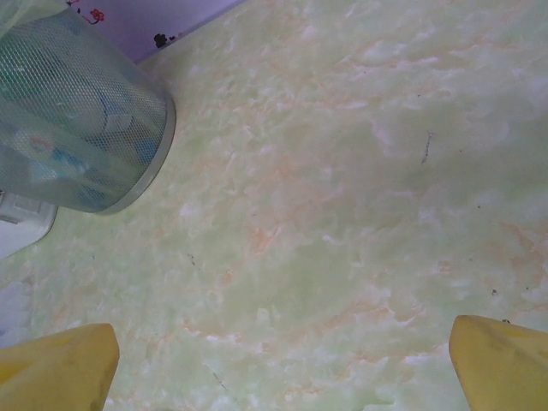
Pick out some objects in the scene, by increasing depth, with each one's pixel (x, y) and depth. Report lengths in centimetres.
mesh metal trash can: [82, 128], 35.0 cm
white power strip: [24, 221], 51.1 cm

